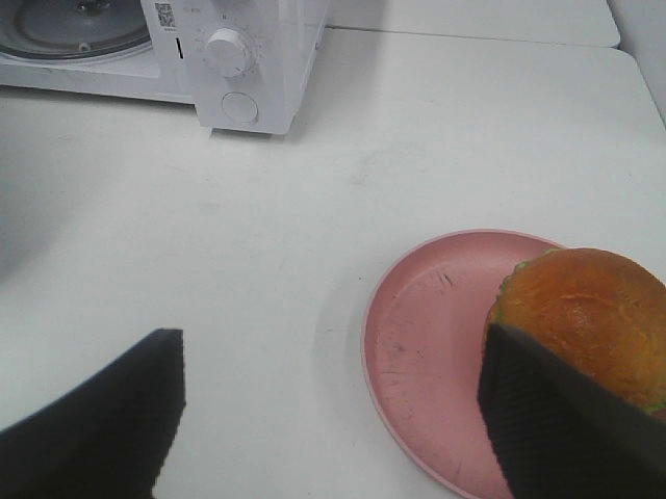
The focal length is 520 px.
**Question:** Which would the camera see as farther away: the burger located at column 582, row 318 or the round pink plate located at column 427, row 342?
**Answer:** round pink plate

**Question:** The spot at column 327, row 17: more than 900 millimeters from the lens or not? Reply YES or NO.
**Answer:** NO

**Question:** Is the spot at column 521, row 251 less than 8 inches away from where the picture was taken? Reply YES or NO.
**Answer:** NO

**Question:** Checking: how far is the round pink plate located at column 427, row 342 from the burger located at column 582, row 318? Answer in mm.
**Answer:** 126

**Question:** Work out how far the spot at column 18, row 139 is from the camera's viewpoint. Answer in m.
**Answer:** 0.543

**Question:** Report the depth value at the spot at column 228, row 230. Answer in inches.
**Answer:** 18.2

